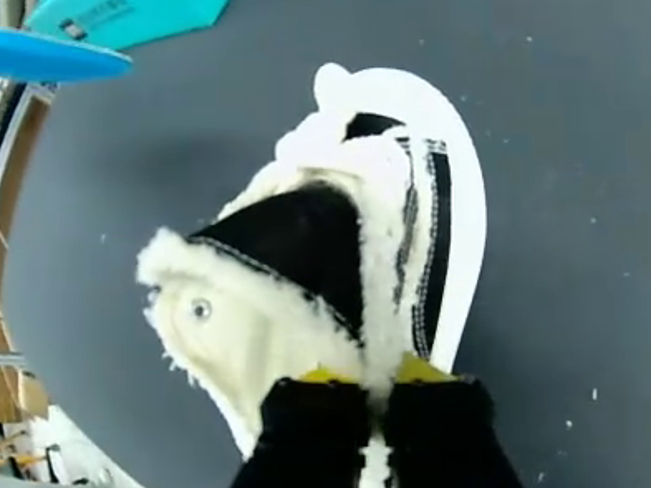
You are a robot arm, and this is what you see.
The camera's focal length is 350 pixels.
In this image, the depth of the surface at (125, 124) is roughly 32.5 cm.
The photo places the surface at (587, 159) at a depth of 17.2 cm.
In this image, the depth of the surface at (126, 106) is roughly 33.3 cm.
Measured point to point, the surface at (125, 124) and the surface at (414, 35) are 31.2 cm apart.
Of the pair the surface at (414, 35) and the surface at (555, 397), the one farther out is the surface at (414, 35).
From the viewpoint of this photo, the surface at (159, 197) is 27.9 cm away.
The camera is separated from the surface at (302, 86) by 25.1 cm.
